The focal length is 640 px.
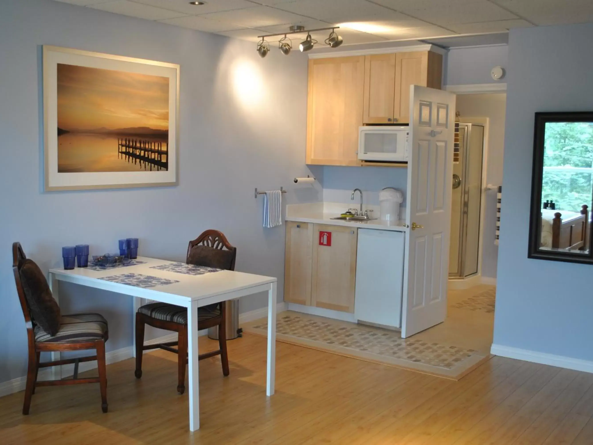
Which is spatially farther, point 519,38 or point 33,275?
point 519,38

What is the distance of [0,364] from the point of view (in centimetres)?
379

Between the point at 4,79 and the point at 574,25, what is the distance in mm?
3705

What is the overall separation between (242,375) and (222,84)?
7.67ft

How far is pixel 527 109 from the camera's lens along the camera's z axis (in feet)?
15.1

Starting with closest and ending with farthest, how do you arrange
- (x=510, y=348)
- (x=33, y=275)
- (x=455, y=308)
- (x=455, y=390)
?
(x=33, y=275) → (x=455, y=390) → (x=510, y=348) → (x=455, y=308)

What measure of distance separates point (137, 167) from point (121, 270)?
2.80ft

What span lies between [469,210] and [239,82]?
3.40 m

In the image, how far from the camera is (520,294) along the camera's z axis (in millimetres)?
4737

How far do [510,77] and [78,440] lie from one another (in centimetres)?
371

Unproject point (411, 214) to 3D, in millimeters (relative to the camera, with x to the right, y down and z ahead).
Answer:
(918, -66, 5075)

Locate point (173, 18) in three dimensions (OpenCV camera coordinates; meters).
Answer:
(-0.86, -1.42, 4.42)

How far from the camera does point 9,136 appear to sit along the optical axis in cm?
374

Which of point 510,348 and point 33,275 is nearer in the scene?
point 33,275

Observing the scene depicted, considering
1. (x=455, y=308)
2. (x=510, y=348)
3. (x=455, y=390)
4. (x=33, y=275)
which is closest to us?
(x=33, y=275)

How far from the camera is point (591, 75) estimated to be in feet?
14.3

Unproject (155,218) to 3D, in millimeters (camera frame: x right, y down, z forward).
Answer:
(-1043, -29, 4682)

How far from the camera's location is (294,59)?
19.3ft

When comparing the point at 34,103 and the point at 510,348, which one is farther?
the point at 510,348

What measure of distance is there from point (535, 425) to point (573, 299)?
1.26 metres

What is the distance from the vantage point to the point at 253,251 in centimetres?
566

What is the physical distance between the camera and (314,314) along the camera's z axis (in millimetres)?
5936

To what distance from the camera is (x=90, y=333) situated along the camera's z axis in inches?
141
